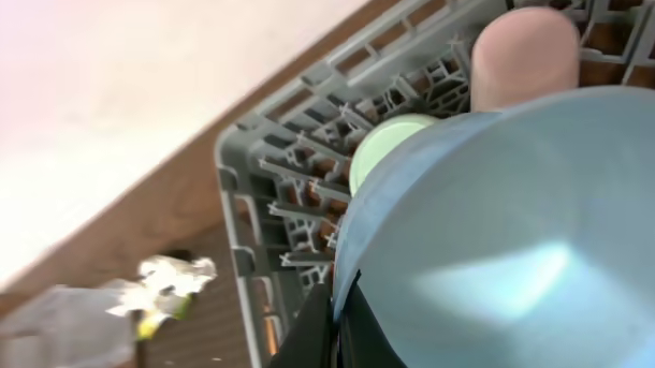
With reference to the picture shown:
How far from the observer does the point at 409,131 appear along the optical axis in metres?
0.275

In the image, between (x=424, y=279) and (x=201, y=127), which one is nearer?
(x=424, y=279)

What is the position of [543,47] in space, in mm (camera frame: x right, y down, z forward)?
(128, -81, 204)

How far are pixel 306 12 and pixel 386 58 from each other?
0.501 feet

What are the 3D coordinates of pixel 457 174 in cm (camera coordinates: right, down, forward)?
(4.6, -0.3, 12.3)

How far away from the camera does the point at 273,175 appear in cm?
44.3

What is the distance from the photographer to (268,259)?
1.252ft

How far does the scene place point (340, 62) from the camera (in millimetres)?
339

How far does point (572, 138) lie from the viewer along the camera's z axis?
115 millimetres

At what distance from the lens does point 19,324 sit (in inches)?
26.38

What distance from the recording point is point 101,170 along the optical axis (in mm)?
597

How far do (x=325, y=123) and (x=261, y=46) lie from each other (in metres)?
0.143

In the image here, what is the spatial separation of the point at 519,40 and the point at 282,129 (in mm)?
260

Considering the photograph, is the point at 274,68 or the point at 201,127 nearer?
the point at 274,68

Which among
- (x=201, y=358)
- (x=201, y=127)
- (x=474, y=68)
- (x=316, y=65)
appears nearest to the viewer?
(x=474, y=68)

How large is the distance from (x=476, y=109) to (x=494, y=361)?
17.9 centimetres

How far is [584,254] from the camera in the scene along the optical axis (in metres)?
0.134

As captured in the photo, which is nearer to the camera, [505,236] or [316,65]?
[505,236]

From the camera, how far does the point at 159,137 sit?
56.5 cm

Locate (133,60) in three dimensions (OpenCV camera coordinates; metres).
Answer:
(-0.236, -0.151, 0.422)

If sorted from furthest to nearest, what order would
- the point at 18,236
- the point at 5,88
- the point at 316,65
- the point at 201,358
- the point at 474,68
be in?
the point at 18,236 > the point at 201,358 > the point at 5,88 > the point at 316,65 > the point at 474,68

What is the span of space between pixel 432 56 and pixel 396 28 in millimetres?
55

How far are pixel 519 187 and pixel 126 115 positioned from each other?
527 millimetres
